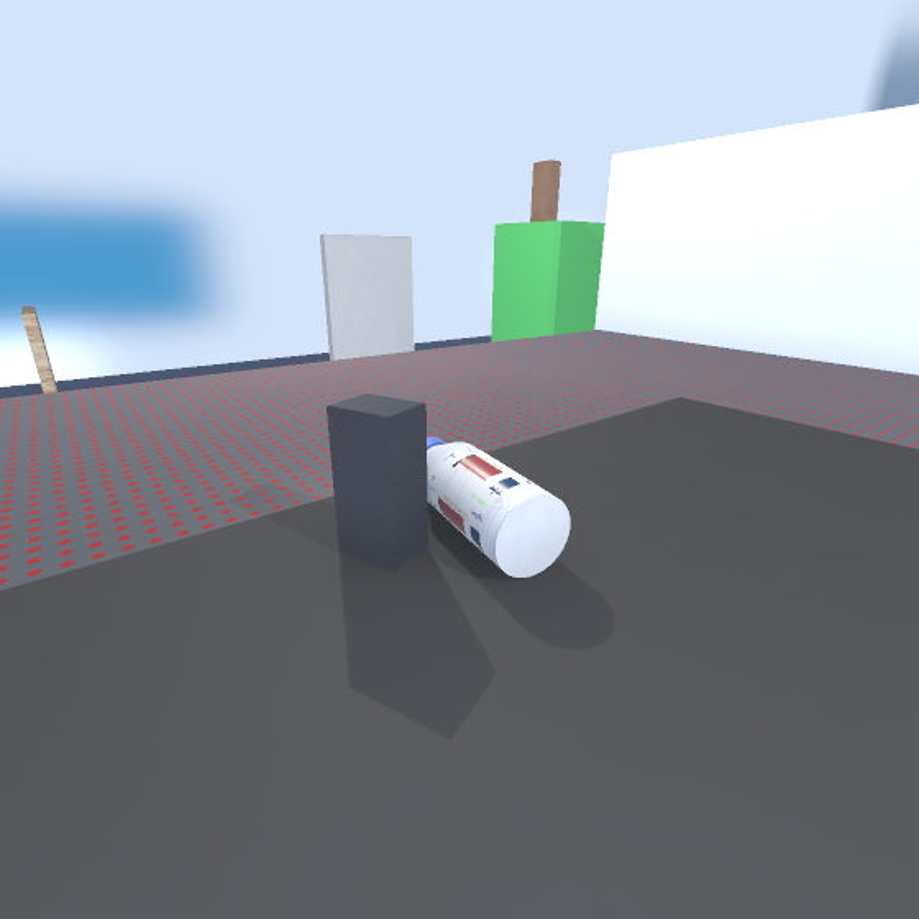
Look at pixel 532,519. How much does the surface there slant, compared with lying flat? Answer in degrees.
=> 90
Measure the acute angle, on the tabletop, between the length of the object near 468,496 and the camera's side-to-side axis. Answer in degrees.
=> 62
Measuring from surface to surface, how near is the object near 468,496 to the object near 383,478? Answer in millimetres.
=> 12
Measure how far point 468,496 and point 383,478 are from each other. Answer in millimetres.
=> 48
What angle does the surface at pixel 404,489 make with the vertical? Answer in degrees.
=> 0
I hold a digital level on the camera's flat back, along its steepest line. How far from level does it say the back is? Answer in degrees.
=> 69
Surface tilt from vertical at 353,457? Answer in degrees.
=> 0
